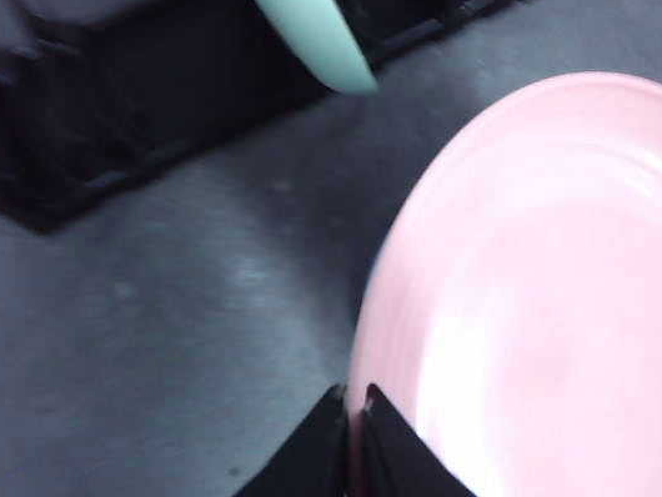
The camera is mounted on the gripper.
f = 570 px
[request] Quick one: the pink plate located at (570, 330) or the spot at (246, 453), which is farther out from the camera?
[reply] The spot at (246, 453)
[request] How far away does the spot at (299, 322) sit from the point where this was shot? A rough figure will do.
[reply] 383mm
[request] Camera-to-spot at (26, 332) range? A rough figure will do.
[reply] 368mm
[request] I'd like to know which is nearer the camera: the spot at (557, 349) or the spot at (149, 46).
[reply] The spot at (557, 349)
